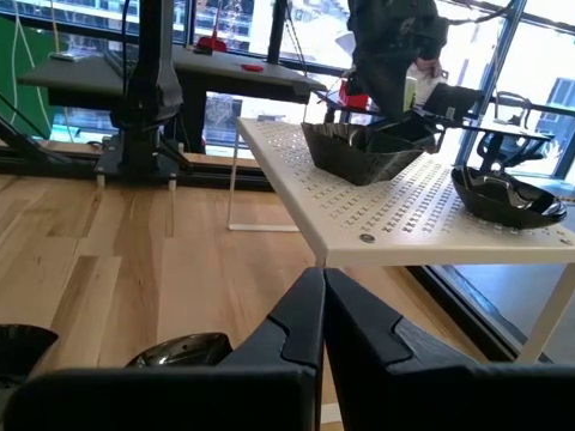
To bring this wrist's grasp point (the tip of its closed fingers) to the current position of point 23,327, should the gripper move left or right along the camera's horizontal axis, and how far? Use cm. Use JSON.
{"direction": "left", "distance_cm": 20.5}

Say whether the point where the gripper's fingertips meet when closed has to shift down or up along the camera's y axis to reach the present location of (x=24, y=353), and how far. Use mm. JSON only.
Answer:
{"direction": "down", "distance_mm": 82}

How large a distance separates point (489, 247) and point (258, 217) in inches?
15.29

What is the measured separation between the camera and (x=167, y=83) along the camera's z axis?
592 mm

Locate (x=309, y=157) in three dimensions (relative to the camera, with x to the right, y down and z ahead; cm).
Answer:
(2.1, -5.6, 37.5)

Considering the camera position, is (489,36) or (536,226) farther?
(489,36)

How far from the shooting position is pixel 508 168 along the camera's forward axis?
135.32 inches

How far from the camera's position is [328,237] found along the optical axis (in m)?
0.229

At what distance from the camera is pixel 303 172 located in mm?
329

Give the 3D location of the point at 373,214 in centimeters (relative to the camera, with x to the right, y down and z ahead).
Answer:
(6.0, 0.0, 27.2)

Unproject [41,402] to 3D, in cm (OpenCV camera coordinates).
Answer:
(-2.3, 1.7, 3.6)

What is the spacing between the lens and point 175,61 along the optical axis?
39.79 inches

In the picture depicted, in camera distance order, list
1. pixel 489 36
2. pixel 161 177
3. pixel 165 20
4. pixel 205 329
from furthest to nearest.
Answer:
1. pixel 489 36
2. pixel 161 177
3. pixel 165 20
4. pixel 205 329

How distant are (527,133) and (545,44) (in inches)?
43.33

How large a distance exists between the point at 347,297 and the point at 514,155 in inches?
151.17

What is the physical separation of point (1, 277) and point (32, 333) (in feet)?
0.448

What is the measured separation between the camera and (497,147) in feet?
10.289

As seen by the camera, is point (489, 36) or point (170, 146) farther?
point (489, 36)

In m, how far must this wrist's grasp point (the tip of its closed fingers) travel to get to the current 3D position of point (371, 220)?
0.161

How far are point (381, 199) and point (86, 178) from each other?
0.500m

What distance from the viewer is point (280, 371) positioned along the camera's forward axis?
0.116 ft

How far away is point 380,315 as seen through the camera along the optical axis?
0.074 metres

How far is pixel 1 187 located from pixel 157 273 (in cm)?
29.8

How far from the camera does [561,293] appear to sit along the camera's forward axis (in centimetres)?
31.0

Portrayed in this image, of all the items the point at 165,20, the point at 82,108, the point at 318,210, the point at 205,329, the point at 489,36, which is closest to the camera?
the point at 318,210

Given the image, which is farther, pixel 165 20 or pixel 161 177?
pixel 161 177

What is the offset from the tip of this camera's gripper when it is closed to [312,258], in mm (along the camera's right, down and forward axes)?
(21, 38, 408)
